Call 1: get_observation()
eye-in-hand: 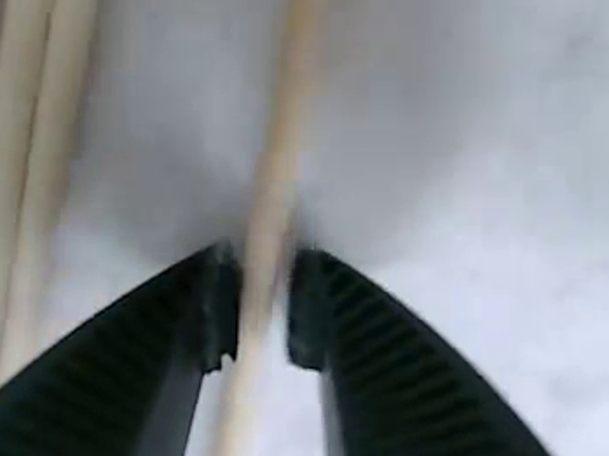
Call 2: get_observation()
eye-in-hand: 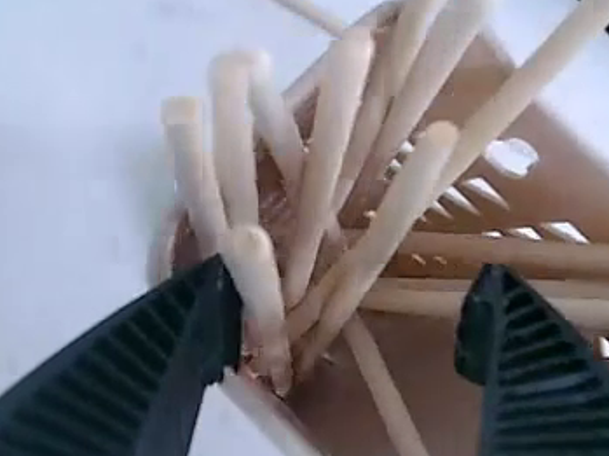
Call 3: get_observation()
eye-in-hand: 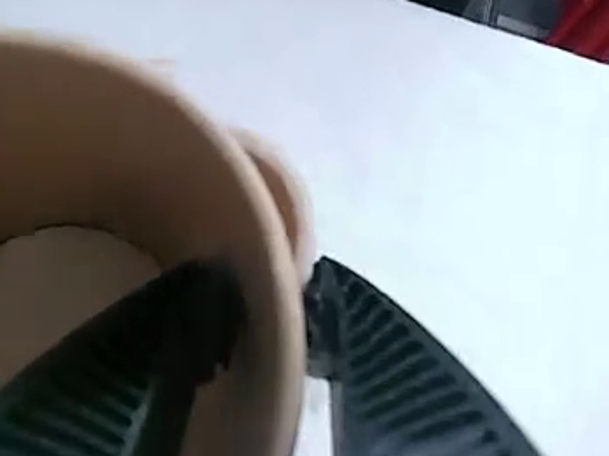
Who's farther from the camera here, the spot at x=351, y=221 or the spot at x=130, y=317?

spot at x=351, y=221

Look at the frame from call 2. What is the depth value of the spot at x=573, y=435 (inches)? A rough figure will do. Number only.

4

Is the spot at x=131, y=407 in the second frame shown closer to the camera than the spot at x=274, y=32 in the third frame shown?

Yes

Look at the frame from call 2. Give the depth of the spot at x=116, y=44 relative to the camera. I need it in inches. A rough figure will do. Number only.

11

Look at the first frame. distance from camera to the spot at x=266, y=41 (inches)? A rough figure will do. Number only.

5

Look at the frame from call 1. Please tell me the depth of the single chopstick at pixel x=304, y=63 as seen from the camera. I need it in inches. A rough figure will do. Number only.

5

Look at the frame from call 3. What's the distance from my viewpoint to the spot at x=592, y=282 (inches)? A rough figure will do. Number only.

12

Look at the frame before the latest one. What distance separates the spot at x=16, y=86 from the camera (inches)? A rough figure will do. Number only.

11

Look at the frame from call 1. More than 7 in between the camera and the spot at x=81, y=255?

No

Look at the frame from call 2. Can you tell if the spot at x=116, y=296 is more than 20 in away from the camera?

No

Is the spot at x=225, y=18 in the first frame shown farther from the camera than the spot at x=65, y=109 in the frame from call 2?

No

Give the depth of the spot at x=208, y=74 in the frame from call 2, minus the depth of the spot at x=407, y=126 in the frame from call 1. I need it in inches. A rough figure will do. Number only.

7

